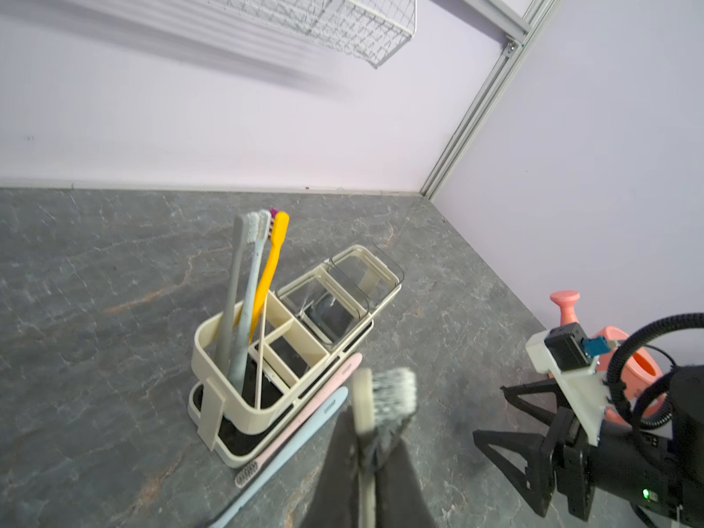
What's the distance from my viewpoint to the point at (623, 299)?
22 in
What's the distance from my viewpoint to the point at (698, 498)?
8 in
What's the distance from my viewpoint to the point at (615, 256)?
22 in
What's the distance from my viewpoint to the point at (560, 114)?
24 in
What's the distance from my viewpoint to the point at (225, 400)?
8 in
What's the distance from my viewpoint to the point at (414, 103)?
25 in
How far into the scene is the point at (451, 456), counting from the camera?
14 in
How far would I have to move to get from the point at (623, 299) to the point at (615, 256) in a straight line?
3 in
